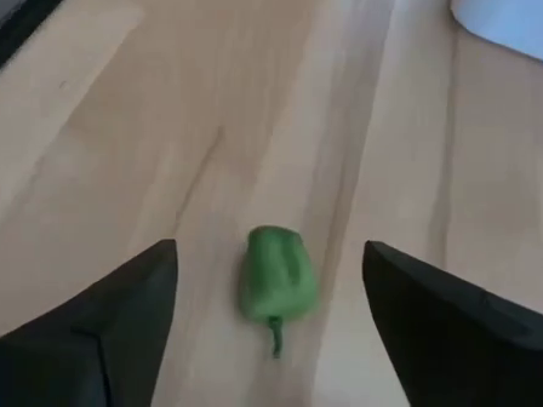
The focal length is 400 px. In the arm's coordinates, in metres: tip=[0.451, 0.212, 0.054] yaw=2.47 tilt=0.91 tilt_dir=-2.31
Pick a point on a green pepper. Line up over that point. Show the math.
Green pepper: pixel (278, 297)
Where the gripper would land: (257, 295)
Gap right in the image ~ 0.007 m
Gap up in the image ~ -0.001 m
Image right, in the arm's axes = (cos(yaw), sin(yaw)) = (cos(2.47), sin(2.47)) = (-0.783, 0.622)
Image up, in the arm's axes = (-sin(yaw), cos(yaw)) = (-0.622, -0.783)
Move = gap right * image right + gap up * image up = 0.007 * (-0.783, 0.622) + (-0.001) * (-0.622, -0.783) = (-0.005, 0.005) m
New position = tip + move = (0.451, 0.212) + (-0.005, 0.005) = (0.446, 0.217) m
Distance to move = sqrt((-0.005)**2 + 0.005**2) = 0.007 m
Lined up to begin with (within 0.02 m)? 0.007 < 0.02, so yes
